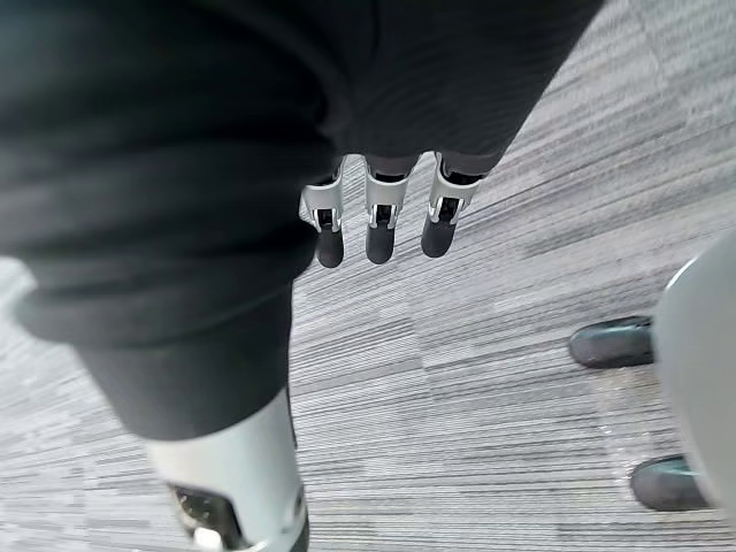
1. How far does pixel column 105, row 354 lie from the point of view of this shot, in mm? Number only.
61
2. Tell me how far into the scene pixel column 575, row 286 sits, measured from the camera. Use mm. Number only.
552
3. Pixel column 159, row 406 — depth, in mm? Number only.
67
